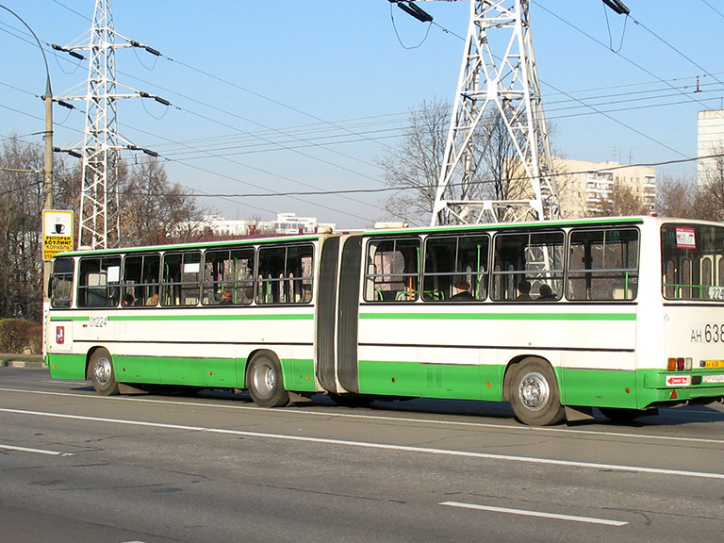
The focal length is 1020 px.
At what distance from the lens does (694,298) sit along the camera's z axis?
1417cm

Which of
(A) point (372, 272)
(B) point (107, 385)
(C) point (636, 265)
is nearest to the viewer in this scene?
(C) point (636, 265)

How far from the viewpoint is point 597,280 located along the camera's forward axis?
14481mm

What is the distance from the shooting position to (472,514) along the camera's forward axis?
8.66 m

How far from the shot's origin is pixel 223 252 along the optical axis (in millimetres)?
19817

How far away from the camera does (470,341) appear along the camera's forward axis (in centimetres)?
1574

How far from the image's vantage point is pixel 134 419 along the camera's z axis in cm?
1650

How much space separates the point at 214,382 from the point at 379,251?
15.2 feet

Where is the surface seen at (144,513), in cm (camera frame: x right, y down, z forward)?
(-189, 210, 896)

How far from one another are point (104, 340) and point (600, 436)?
12171 millimetres

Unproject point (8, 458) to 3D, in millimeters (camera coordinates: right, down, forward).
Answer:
(-4246, 2245, 12418)

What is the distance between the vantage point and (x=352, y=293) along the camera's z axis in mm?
17561

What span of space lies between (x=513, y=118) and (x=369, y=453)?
19195mm

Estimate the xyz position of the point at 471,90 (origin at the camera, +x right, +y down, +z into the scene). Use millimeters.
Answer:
(3214, -5281, 29834)

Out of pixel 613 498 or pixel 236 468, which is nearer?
pixel 613 498

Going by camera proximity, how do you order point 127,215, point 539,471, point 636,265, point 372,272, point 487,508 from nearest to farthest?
point 487,508 < point 539,471 < point 636,265 < point 372,272 < point 127,215

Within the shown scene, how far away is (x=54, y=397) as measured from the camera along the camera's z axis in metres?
21.2

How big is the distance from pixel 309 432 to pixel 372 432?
90 cm

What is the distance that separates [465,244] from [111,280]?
365 inches

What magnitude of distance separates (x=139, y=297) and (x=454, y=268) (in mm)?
7986

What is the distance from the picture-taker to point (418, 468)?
1119 cm

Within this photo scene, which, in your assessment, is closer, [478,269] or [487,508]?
[487,508]

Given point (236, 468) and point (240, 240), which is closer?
point (236, 468)
